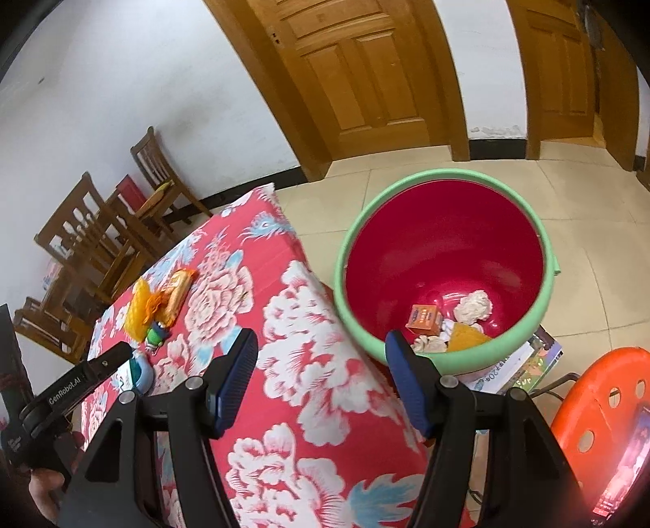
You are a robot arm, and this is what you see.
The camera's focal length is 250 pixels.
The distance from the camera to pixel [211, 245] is 37.6 cm.
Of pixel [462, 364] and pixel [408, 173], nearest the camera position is pixel [462, 364].
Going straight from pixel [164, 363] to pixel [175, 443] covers 27.2 cm.
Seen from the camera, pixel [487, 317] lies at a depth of 35.9 cm.
